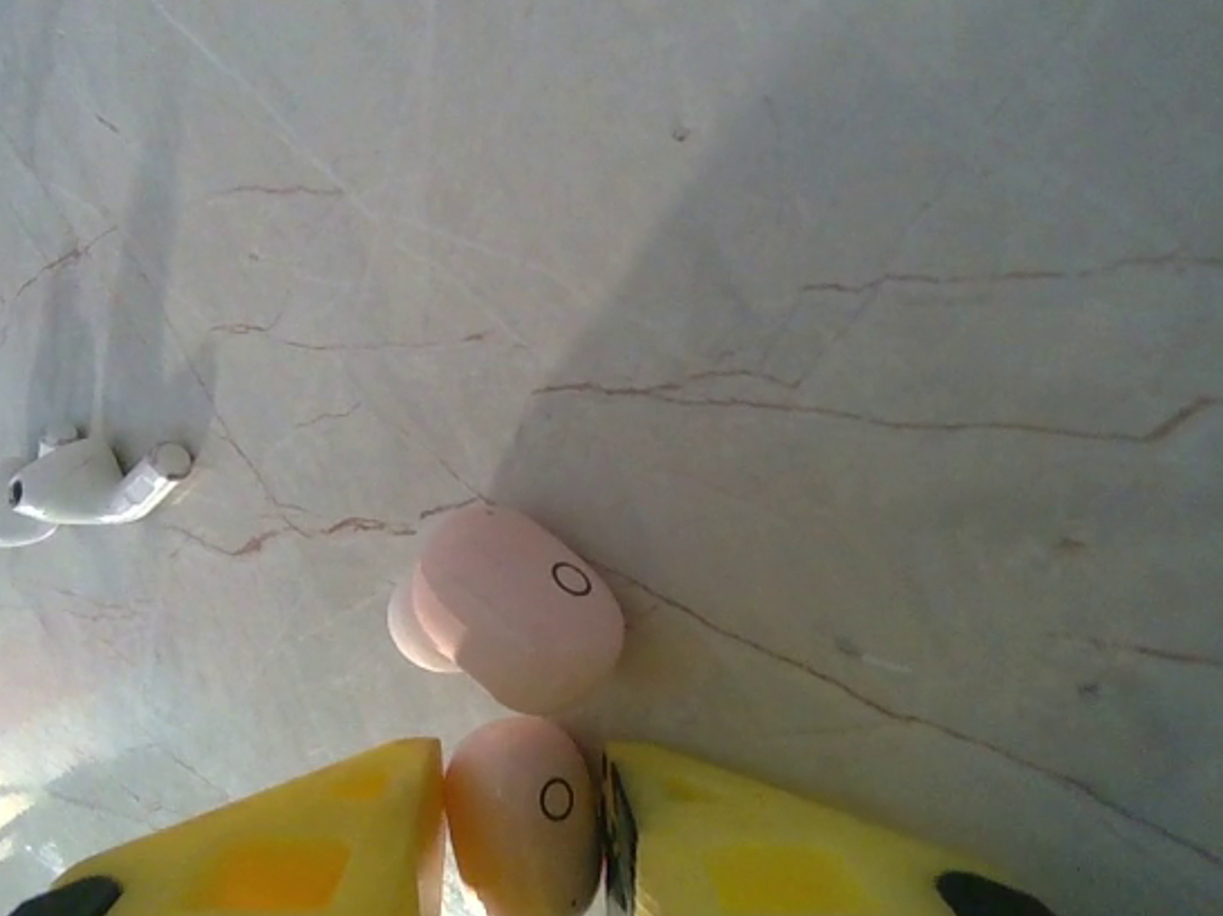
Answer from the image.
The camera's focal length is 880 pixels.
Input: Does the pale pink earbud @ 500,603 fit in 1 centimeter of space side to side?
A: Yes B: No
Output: B
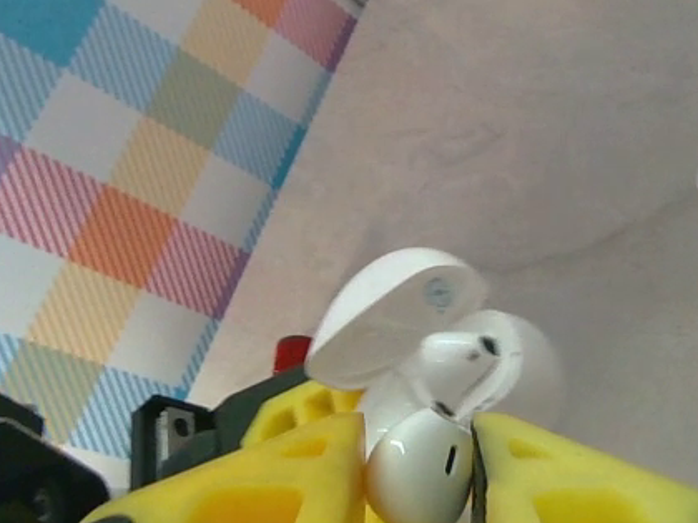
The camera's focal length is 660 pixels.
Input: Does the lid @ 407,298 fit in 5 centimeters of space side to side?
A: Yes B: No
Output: A
